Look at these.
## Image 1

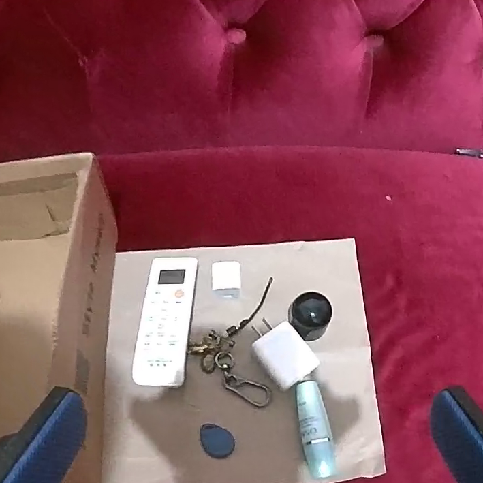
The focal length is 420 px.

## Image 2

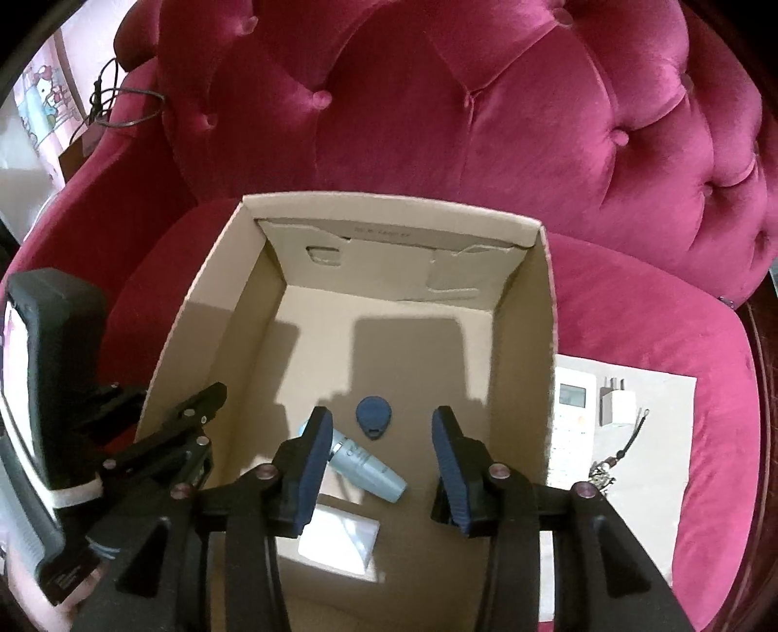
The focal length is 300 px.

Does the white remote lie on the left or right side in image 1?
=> left
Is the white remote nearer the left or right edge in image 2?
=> right
